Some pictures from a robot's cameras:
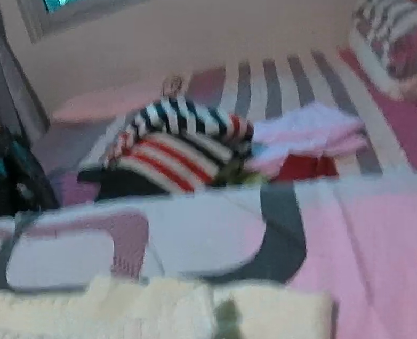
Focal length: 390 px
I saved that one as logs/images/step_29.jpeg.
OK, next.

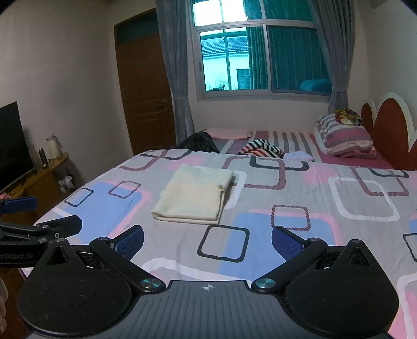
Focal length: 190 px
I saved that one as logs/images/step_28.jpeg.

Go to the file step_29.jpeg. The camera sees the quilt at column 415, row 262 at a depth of 18.7 cm.
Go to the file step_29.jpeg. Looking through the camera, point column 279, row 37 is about 164.4 cm away.
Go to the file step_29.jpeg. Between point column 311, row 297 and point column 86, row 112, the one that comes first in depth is point column 311, row 297.
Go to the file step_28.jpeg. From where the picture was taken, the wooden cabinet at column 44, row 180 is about 143.6 cm away.
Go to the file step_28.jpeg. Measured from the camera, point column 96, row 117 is 226.8 cm away.
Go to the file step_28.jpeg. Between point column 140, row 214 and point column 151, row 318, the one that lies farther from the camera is point column 140, row 214.
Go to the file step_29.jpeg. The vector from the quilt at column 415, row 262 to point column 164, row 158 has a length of 56.9 cm.
